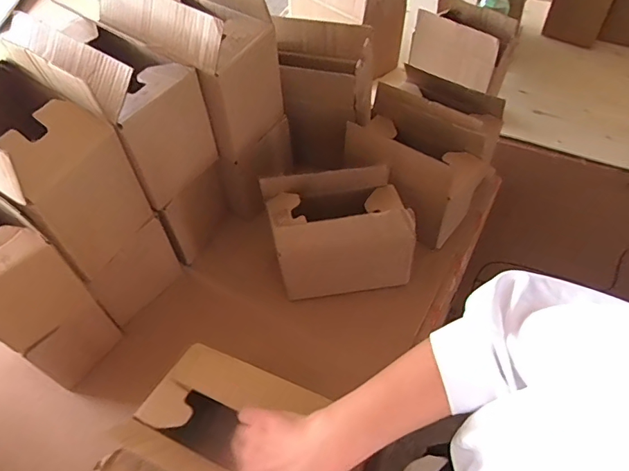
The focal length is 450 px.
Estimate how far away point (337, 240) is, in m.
0.622
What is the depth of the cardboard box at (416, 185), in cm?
74.7
